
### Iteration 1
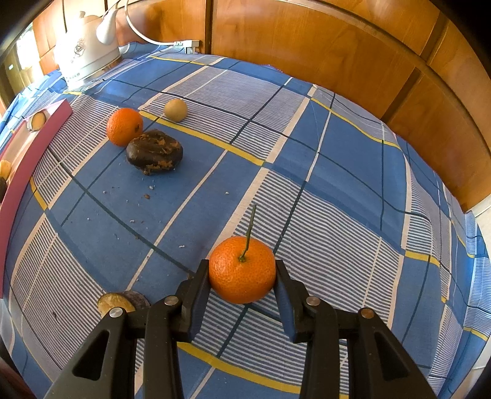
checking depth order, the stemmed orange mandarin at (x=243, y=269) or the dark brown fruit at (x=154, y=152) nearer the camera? stemmed orange mandarin
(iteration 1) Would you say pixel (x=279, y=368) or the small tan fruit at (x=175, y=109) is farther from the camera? small tan fruit at (x=175, y=109)

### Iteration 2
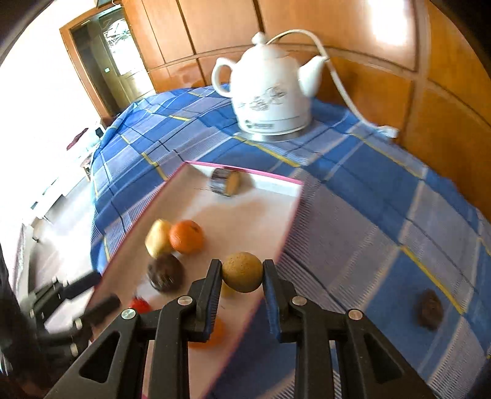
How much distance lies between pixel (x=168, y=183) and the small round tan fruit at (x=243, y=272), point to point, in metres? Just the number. 0.213
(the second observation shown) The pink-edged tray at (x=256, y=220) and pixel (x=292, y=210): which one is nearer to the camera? pixel (x=292, y=210)
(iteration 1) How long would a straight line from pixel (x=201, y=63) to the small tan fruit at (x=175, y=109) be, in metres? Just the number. 0.169
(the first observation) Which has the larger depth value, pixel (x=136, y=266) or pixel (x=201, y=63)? pixel (x=201, y=63)
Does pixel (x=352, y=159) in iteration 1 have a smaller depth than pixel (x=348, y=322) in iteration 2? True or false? False.
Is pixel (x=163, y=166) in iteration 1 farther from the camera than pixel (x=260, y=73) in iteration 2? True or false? False.
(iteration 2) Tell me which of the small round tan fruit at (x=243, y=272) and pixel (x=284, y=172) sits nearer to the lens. small round tan fruit at (x=243, y=272)
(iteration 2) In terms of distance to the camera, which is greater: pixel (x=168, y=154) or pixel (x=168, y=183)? pixel (x=168, y=154)
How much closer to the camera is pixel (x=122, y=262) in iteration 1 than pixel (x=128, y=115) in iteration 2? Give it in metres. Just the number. 0.536
